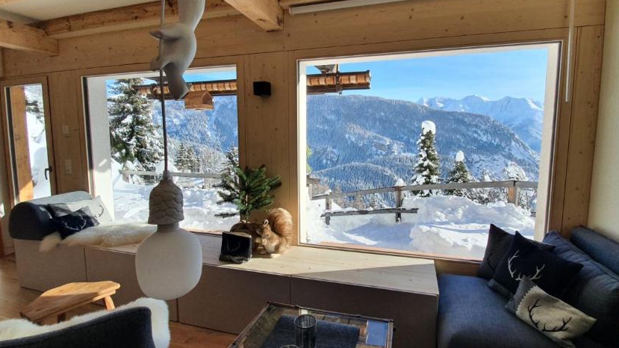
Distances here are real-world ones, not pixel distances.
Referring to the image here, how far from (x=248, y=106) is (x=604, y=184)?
2.86 m

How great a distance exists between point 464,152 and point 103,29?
483 centimetres

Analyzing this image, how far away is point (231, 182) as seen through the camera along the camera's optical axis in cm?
294

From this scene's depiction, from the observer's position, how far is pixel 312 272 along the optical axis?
2367mm

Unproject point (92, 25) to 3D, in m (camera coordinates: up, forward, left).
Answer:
(1.53, 3.45, 2.20)

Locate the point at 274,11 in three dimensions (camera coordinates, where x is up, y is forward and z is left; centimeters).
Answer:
(136, 272, 28)

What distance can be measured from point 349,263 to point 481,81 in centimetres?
351

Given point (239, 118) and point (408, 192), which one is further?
point (408, 192)

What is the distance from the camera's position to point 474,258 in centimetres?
250

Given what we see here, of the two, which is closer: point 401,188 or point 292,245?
point 292,245

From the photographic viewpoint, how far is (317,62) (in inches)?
113

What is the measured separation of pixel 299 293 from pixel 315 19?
2.25 m

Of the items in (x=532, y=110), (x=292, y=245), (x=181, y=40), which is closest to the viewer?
(x=181, y=40)

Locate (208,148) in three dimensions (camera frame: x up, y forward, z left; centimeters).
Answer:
(41, 535, 162)

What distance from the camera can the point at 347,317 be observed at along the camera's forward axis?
183cm

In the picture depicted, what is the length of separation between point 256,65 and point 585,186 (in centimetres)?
285

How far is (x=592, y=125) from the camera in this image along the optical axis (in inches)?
84.8

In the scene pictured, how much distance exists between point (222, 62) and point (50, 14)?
6.68 ft

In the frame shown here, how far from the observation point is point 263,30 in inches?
117

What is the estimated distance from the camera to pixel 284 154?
119 inches

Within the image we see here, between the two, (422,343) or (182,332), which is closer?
(422,343)

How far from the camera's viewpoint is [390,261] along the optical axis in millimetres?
2541

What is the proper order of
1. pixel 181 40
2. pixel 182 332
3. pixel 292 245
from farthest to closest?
pixel 292 245, pixel 182 332, pixel 181 40
